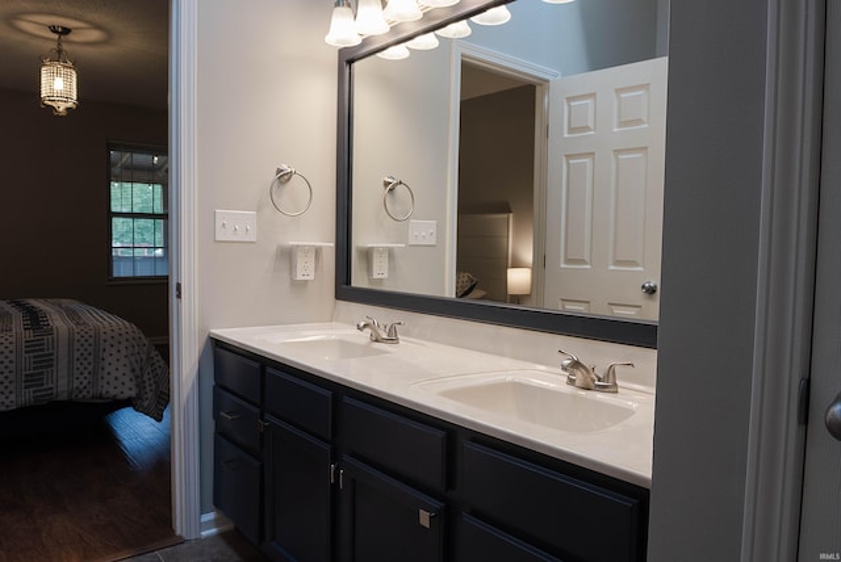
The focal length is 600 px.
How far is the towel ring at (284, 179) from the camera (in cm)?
240.4
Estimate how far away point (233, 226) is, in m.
2.307
